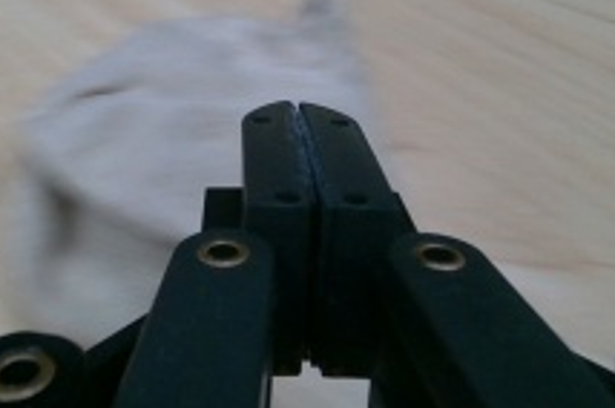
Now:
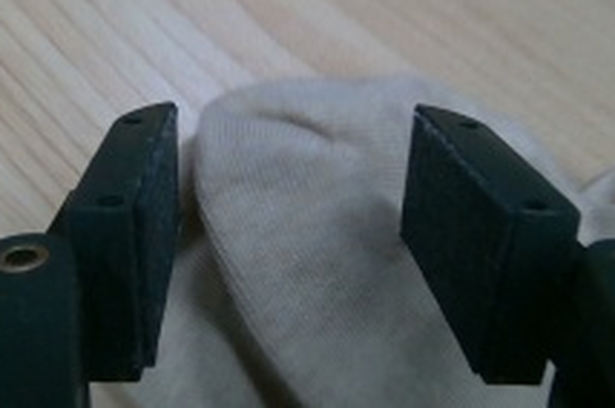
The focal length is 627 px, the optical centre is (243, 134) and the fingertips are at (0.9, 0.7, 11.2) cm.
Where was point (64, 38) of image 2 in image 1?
out of view
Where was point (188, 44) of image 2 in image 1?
[45, 27]
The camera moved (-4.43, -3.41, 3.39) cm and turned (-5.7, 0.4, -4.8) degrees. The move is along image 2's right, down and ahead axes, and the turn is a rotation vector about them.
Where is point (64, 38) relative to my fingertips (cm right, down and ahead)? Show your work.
Same point in image 1: out of view, so can't triangulate
Depth by eye: about 14.7 cm
Right of the camera = (x - centre x) * depth / focal length = (64 - 243) * 14.7 / 627 = -4.2 cm
Down from the camera = (y - centre y) * depth / focal length = (38 - 134) * 14.7 / 627 = -2.3 cm
Offset = (right, down, depth) - fingertips = (-4.2, -2.3, 14.7) - (0.9, 0.7, 11.2) = (-5.1, -3.0, 3.5) cm
Between the fingers? no
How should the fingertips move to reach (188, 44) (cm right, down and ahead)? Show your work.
Same point in image 1: (45, 27)
Lens distortion: small
With the camera's turn undone = (45, 27) rotated by (5.7, -0.4, 4.8) degrees = (48, -56)
Disparity in x = 48 - 188 = -140 px
Pixels from centre = 48 - 243 = -195 px
Depth = (focal length * move right - pixels from centre * move ahead) / disparity = (627 * (-4.43) - (-195) * 3.39) / (-140) = (-2777.61 - (-661.05)) / (-140) = -2116.56 / (-140) = 15.1 cm
Right of the camera = (x - centre x) * depth / focal length = (188 - 243) * 15.1 / 627 = -1.3 cm
Down from the camera = (y - centre y) * depth / focal length = (44 - 134) * 15.1 / 627 = -2.2 cm
Offset = (right, down, depth) - fingertips = (-1.3, -2.2, 15.1) - (0.9, 0.7, 11.2) = (-2.2, -2.9, 3.9) cm
Between the fingers? no
